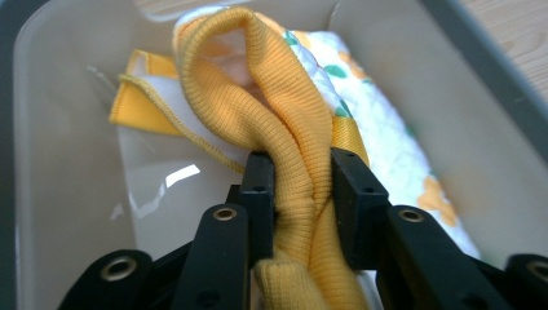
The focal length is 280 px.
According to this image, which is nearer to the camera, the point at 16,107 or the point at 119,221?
the point at 16,107

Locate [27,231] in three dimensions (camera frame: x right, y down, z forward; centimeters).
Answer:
(-8.5, 2.6, 9.6)

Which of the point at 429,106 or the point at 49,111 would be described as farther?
the point at 429,106

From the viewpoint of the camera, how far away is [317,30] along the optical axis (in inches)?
7.90

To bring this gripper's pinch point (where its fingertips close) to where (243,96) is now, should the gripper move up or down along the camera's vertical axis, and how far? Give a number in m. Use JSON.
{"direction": "up", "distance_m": 0.027}

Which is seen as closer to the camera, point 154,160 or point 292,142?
point 292,142

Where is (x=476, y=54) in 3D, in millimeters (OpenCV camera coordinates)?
(87, -43, 120)

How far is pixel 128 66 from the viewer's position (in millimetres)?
176

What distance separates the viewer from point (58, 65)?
0.463ft

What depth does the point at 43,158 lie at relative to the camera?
4.48 inches

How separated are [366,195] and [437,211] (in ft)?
0.24

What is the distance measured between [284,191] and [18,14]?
143mm

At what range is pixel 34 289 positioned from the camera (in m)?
0.09

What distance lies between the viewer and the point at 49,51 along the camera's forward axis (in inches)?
5.36

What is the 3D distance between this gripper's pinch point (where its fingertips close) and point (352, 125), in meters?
0.03

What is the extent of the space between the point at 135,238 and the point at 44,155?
2.68 inches

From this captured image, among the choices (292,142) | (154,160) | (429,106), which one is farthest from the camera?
(154,160)

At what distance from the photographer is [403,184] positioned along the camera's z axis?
0.13 m

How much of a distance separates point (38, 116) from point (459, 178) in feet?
0.66

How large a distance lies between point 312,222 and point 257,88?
1.93 inches

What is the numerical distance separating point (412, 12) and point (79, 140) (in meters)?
0.18

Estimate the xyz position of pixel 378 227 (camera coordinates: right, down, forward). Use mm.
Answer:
(28, 19, 75)

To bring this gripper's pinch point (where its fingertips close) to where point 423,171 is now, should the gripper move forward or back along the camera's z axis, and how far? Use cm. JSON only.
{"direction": "forward", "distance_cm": 2.2}

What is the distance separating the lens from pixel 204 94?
91mm

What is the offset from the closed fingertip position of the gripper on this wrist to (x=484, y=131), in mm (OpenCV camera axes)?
(86, -18, 13)

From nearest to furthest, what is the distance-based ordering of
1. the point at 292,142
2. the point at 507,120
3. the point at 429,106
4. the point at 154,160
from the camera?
the point at 292,142 < the point at 507,120 < the point at 429,106 < the point at 154,160

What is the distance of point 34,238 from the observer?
3.82 inches
